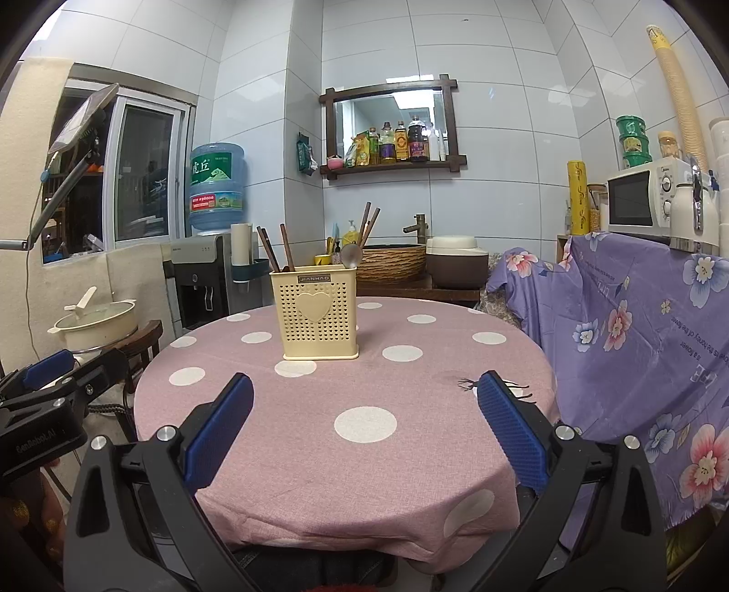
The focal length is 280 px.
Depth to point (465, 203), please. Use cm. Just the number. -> 131.1
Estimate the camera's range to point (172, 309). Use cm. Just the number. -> 108.0
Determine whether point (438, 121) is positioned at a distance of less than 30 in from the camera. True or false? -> false
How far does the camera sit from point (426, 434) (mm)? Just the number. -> 271
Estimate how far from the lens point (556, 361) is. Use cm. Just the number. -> 76.3
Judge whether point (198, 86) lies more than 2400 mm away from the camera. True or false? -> false
